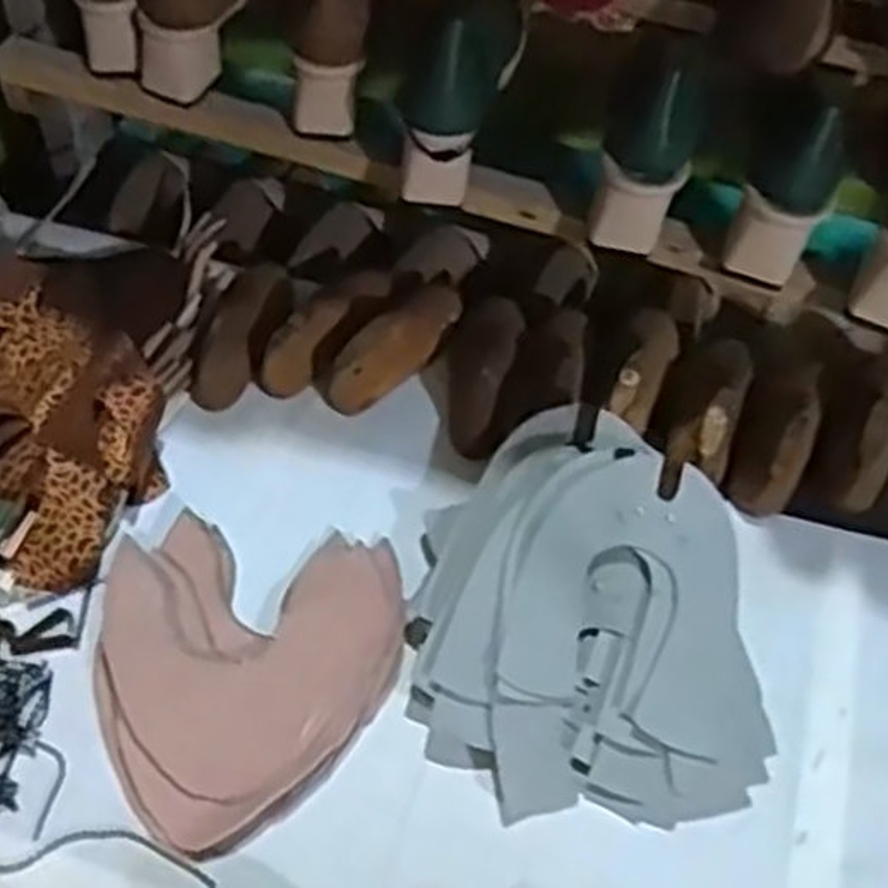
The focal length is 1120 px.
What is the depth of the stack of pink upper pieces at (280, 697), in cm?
71.0
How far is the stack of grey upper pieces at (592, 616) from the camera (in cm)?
69.7
